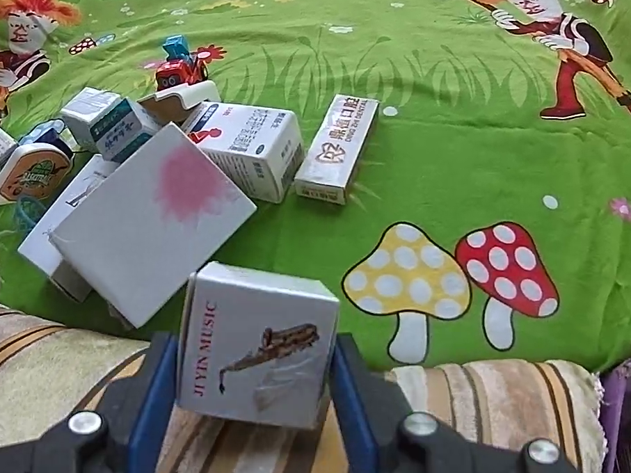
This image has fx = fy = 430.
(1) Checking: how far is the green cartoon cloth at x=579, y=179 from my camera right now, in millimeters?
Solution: Around 207mm.
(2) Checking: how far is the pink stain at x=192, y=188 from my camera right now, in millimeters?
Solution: Around 215mm.
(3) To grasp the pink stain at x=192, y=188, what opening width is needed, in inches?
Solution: About 1.5in, judging by the image.
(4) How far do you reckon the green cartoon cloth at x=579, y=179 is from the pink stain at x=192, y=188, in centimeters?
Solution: roughly 23.1cm
